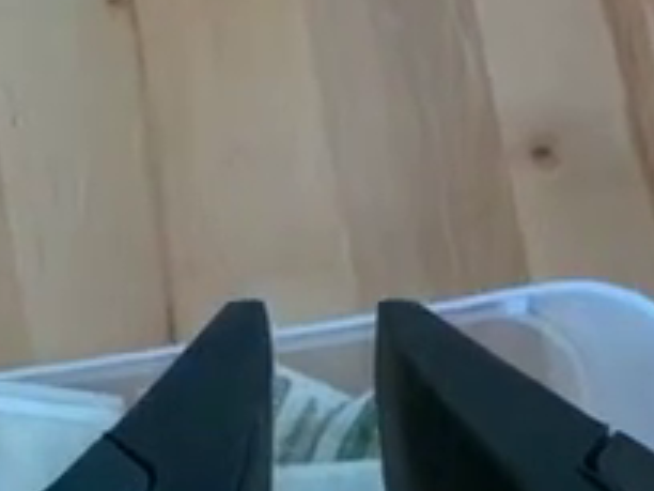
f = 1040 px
What is the depth value of pixel (437,178)?

273mm.

Compute the depth of pixel (309,242) in camera coordinates.

276mm.

Tell me the distance between pixel (357,489) and pixel (286,470).

18mm.

Find the distance between pixel (27,251) and pixel (309,242).

77mm.

Estimate depth: pixel (357,489).

260mm.

Guess how far pixel (177,293) is from the lens.

278mm.

Can you tell if pixel (286,470) is more than 400mm away from the camera? Answer yes or no.

No.

How far apart are pixel (177,293) and pixel (306,229) in real space, point to point?

38mm.

